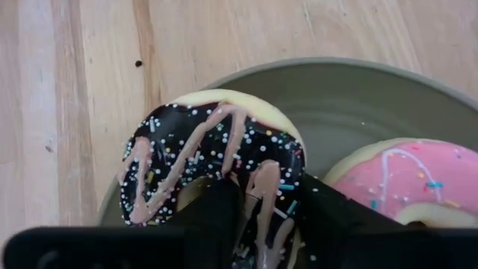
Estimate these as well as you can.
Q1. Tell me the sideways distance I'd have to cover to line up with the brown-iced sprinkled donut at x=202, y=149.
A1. left: 2.4 cm

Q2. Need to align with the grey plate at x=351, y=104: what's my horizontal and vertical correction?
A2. right: 4.1 cm, up: 3.0 cm

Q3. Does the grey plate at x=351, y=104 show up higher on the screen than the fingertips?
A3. yes

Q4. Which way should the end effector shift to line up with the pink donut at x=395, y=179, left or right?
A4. right

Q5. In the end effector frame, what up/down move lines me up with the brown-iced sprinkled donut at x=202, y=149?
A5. up: 2.2 cm

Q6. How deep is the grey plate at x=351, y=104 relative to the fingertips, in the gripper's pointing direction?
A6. 1.4 cm

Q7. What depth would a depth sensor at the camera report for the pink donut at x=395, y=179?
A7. 7.2 cm

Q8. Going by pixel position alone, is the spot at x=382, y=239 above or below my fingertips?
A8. below

